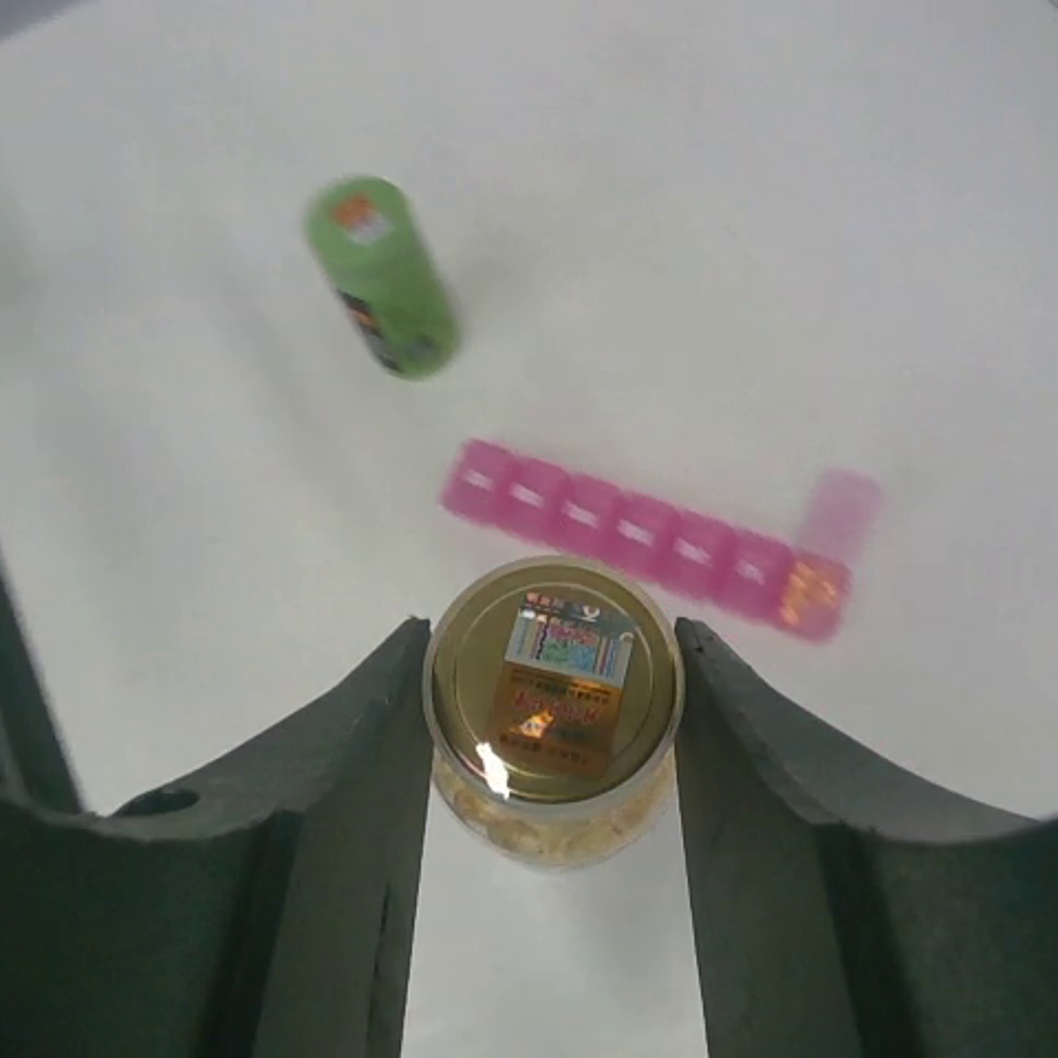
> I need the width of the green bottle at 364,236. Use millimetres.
44 mm
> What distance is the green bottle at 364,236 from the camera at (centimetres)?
38.1 cm
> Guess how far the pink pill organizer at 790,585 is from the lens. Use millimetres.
400 mm
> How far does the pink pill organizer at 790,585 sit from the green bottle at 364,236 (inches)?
9.8 in
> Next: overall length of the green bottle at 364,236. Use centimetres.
10.8 cm
